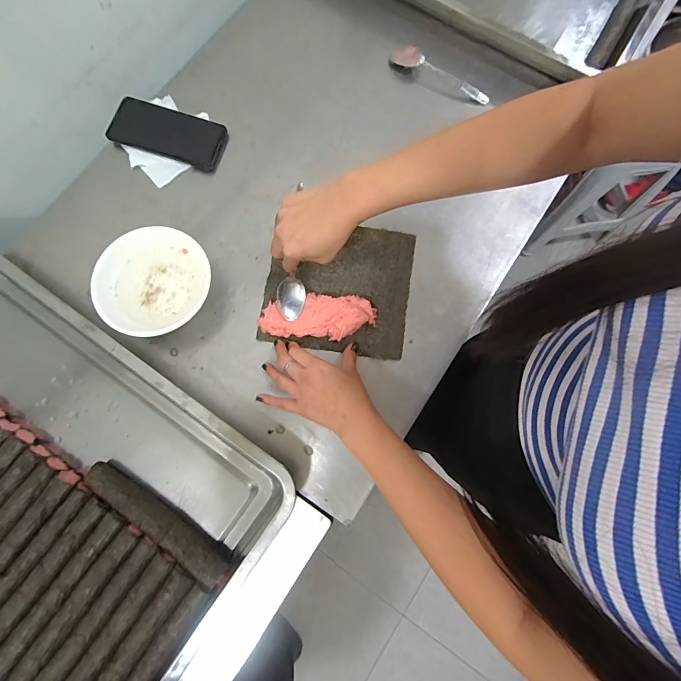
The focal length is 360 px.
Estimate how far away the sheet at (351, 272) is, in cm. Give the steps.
Edges: (267, 277), (408, 299)
True size across the view ≈ 19.7 cm
Apparent size = sqrt((408 - 267)^2 + (299 - 277)^2) = 143 px
Depth = focal length * true size / apparent size = 360 * 19.7 / 143 = 49.6 cm
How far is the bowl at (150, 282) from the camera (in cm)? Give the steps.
Edges: (90, 282), (210, 282)
True size across the view ≈ 16.2 cm
Apparent size = 210 - 90 = 120 px
Depth = focal length * true size / apparent size = 360 * 16.2 / 120 = 48.6 cm
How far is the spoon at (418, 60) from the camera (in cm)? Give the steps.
Edges: (389, 56), (489, 98)
True size across the view ≈ 17.6 cm
Apparent size = sqrt((489 - 389)^2 + (98 - 56)^2) = 108 px
Depth = focal length * true size / apparent size = 360 * 17.6 / 108 = 58.7 cm
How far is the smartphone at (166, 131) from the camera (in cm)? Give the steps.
Edges: (114, 115), (224, 152)
True size across the view ≈ 17.7 cm
Apparent size = sqrt((224 - 114)^2 + (152 - 115)^2) = 116 px
Depth = focal length * true size / apparent size = 360 * 17.7 / 116 = 54.9 cm
